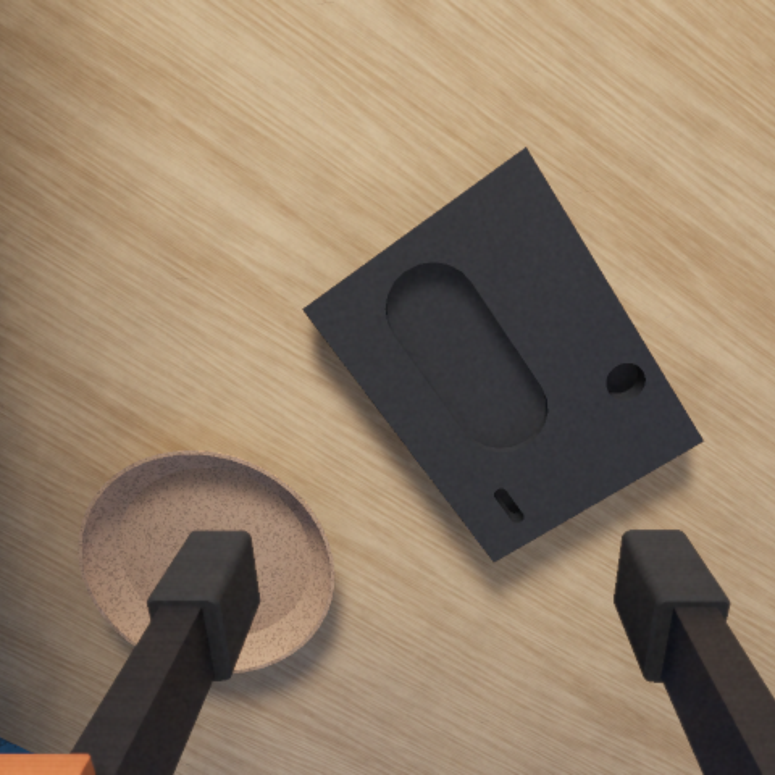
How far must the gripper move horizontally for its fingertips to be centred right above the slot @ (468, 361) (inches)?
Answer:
1.2 in
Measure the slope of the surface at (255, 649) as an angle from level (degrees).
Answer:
40 deg
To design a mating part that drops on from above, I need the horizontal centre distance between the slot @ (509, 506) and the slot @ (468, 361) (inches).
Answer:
3.8 in
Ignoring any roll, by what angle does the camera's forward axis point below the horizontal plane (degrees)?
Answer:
72 deg
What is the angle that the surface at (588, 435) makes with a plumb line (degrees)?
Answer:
90 deg
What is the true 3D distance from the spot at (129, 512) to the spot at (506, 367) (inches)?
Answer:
10.5 in
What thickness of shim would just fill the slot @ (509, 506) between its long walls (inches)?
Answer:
0.3 in
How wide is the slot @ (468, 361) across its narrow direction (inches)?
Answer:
2.1 in
